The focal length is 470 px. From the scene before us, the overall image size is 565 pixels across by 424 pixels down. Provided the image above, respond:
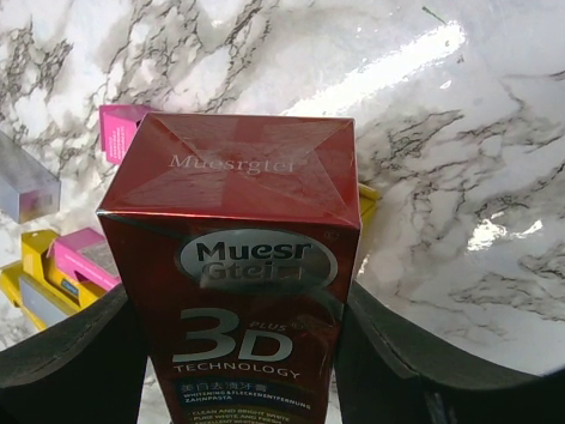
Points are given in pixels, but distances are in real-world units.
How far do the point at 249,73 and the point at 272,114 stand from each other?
0.095ft

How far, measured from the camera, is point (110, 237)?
9.9 cm

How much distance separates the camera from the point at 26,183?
0.427m

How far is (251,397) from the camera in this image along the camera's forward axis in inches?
5.73

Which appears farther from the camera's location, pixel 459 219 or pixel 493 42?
pixel 459 219

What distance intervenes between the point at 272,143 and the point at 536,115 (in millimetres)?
157

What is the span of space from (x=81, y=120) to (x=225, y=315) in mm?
340

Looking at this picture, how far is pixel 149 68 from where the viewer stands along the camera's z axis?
33.7 centimetres

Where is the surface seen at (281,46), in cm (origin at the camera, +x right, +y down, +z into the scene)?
(-0.1, -9.6, 27.3)

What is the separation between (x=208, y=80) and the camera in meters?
0.310

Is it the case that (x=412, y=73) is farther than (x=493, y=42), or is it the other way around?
(x=412, y=73)

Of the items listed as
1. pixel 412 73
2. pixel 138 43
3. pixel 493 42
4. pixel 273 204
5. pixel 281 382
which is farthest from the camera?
pixel 138 43

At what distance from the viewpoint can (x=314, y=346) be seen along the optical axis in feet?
0.408

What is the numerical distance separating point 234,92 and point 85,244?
0.213 meters

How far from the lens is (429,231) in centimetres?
26.0

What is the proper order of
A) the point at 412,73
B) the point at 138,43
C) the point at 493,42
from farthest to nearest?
the point at 138,43, the point at 412,73, the point at 493,42

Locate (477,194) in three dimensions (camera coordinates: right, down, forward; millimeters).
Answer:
(97, -9, 240)

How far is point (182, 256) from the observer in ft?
0.336

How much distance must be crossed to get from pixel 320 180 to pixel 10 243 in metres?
0.565

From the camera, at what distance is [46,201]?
1.461 ft

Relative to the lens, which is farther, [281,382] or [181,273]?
[281,382]

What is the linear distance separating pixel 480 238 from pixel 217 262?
0.184 meters

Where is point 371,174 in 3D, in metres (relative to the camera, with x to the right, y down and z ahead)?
(0.050, -0.021, 0.268)
